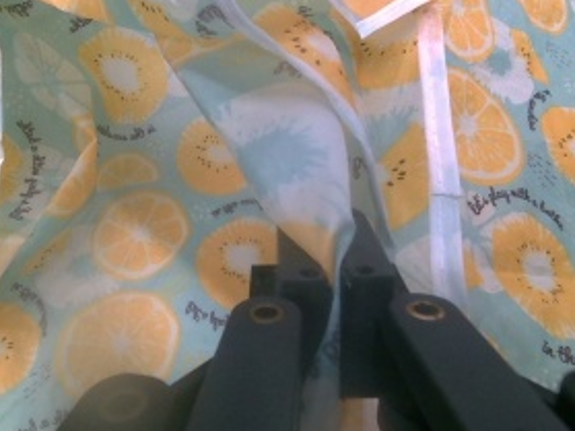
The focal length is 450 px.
In terms of distance from the camera, does pixel (318, 166) exceed pixel (60, 40)? Return JSON.
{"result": false}

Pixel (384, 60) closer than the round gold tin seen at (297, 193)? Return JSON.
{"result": null}

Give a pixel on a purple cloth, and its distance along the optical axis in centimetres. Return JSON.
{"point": null, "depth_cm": null}

Depth to pixel (334, 421), please. Measure in centimetres. Return JSON.
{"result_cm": 8.1}

